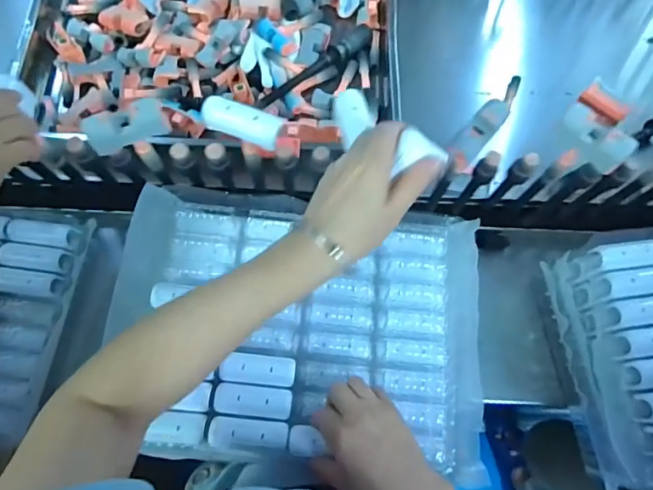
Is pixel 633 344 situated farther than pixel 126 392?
Yes

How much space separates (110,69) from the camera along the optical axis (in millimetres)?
730

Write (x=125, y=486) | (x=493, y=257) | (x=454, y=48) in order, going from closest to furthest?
(x=125, y=486) → (x=493, y=257) → (x=454, y=48)

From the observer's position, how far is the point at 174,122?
28.52 inches

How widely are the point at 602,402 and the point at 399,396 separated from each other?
0.764ft

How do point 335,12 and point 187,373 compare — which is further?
point 335,12

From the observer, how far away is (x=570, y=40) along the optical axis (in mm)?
1141

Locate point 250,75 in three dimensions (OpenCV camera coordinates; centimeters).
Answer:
(-12.1, -27.0, 75.3)

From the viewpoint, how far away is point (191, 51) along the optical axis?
77.1cm

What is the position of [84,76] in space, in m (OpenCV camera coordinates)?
(-0.372, -0.258, 0.728)

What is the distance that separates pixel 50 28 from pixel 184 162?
464 mm

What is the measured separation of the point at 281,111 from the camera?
2.427 feet

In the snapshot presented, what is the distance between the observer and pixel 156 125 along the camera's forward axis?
0.474 metres

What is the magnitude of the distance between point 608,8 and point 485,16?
0.841 feet

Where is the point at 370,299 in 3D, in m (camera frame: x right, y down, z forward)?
(0.049, 0.062, 0.532)

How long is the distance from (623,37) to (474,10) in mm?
340

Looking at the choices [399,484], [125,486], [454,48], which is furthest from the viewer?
[454,48]

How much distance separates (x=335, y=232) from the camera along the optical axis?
347 mm

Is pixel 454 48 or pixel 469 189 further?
pixel 454 48

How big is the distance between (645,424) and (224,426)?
1.388ft

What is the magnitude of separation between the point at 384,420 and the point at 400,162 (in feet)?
0.731

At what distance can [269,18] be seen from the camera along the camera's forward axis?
782mm

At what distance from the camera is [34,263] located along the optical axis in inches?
22.84
